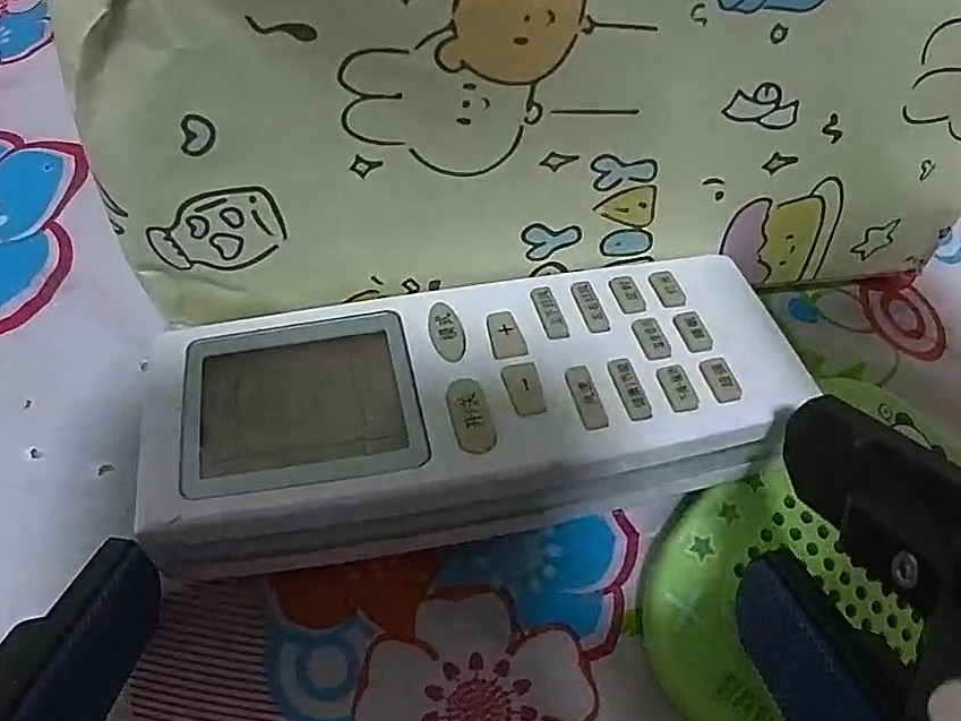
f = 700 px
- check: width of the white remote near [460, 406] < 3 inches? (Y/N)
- Y
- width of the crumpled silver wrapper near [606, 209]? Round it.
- This photo doesn't show any crumpled silver wrapper.
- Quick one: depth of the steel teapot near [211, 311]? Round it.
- The camera can't see the steel teapot from here.
